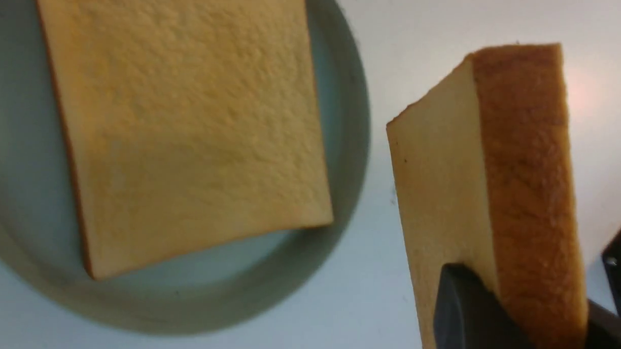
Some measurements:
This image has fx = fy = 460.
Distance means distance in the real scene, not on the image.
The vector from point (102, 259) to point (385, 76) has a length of 20.5 cm.
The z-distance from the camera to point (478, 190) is 9.4 cm.
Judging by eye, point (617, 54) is 48.4 cm from the camera.
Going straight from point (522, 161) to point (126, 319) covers 17.5 cm.
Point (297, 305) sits 26.5 cm from the camera.
